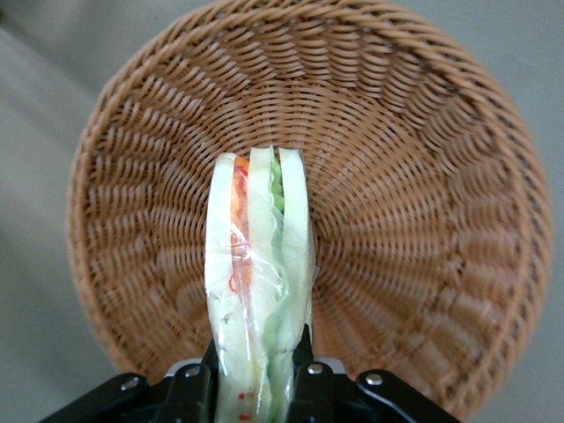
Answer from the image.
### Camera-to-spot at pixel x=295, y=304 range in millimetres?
Its depth is about 152 mm.

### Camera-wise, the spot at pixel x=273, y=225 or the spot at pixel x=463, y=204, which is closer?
It's the spot at pixel x=273, y=225.

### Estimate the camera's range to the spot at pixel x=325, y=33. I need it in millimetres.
Estimated at 195 mm.

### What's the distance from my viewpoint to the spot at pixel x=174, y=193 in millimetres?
Maybe 259 mm.

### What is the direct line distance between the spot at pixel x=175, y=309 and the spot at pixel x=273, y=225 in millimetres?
Roughly 146 mm.

